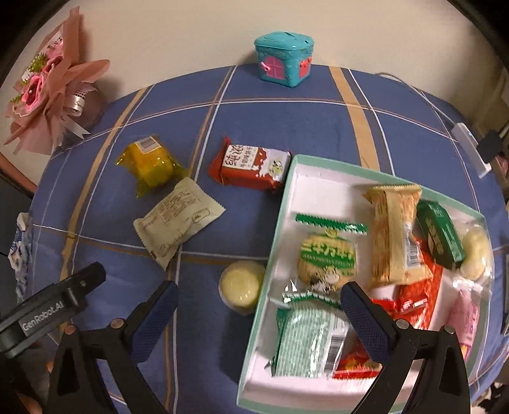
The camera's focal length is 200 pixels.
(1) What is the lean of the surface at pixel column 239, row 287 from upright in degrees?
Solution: 83
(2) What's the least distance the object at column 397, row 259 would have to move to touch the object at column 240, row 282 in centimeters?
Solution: 9.2
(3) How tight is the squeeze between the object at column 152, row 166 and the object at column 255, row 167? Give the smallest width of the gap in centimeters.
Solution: 3.9
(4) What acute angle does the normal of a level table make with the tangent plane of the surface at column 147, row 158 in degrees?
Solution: 78
